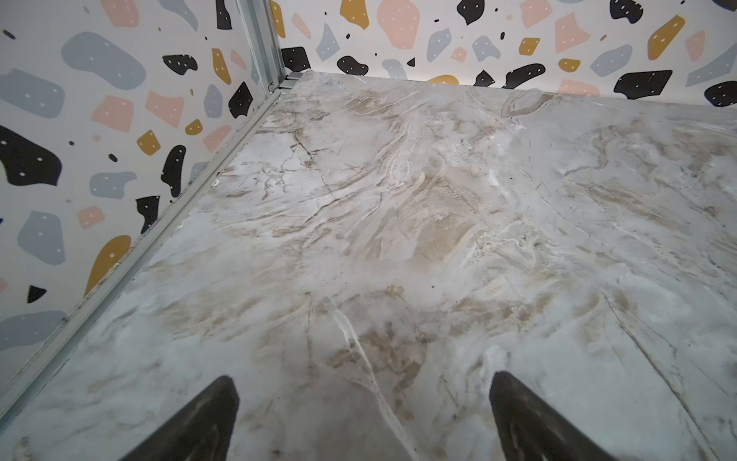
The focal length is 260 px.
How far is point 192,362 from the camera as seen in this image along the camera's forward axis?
154 millimetres

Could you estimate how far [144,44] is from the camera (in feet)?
0.85

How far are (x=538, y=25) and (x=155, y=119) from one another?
18.05 inches

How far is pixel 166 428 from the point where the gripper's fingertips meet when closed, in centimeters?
6.0

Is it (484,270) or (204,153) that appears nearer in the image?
(484,270)

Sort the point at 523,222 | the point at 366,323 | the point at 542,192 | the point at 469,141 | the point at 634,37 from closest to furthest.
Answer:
the point at 366,323 → the point at 523,222 → the point at 542,192 → the point at 469,141 → the point at 634,37

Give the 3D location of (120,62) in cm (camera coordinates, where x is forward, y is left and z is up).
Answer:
(24.3, 22.8, 15.7)

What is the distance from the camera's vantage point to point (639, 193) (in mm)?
228

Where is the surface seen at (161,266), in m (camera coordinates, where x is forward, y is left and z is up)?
(0.195, 0.153, -0.018)

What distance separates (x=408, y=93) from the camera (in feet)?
1.15

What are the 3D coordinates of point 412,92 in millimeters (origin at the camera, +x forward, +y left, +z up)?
(349, -65, 187)

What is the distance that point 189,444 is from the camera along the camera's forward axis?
2.75 inches

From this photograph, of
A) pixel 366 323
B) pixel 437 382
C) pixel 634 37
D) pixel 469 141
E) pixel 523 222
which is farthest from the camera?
pixel 634 37

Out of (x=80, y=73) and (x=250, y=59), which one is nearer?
(x=80, y=73)

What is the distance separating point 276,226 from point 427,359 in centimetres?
14.8

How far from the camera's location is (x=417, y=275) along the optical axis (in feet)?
0.60

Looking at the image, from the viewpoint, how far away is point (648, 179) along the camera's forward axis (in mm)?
237

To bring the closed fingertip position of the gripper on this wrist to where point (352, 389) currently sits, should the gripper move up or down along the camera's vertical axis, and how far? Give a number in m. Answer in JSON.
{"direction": "down", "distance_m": 0.027}

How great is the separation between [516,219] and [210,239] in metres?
0.25

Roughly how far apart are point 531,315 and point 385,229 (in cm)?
11.4

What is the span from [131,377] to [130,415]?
2.0 centimetres

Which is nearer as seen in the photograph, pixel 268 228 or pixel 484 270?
pixel 484 270

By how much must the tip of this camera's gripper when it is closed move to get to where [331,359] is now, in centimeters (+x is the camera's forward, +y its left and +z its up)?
(5.8, 1.9, -1.6)

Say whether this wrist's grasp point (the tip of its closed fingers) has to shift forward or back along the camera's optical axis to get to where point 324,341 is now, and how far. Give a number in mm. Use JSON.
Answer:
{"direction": "forward", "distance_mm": 64}

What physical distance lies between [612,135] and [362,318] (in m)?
0.33

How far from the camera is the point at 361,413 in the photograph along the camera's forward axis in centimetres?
13.7

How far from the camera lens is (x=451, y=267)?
188 mm
